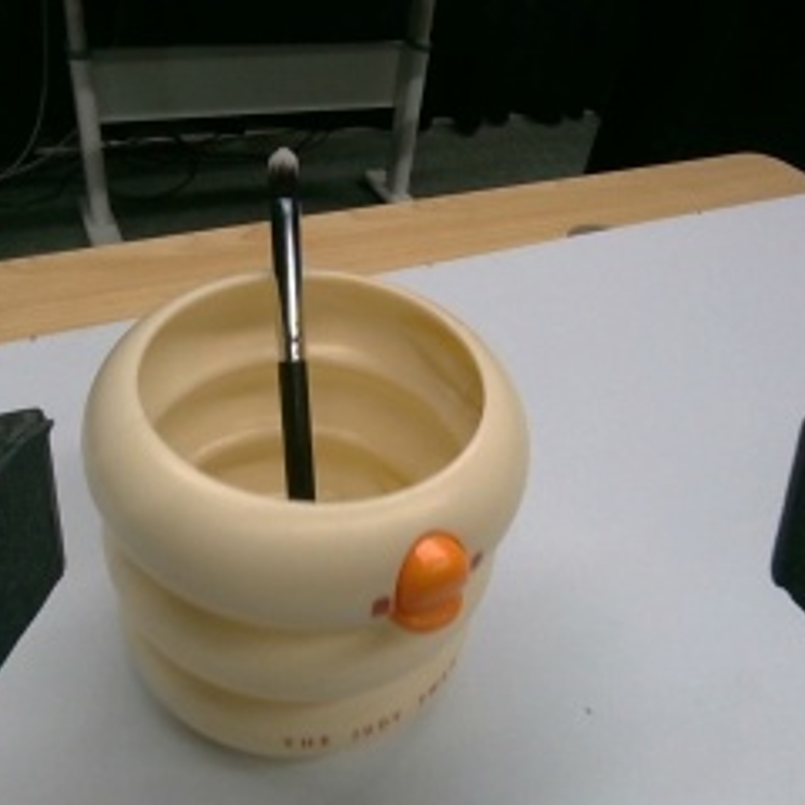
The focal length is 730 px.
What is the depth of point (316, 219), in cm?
44.9
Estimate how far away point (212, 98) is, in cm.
155.8
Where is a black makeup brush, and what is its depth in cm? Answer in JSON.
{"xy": [290, 327], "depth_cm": 18.6}
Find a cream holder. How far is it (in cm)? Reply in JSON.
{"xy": [306, 518], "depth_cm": 13.6}
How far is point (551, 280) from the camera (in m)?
0.390
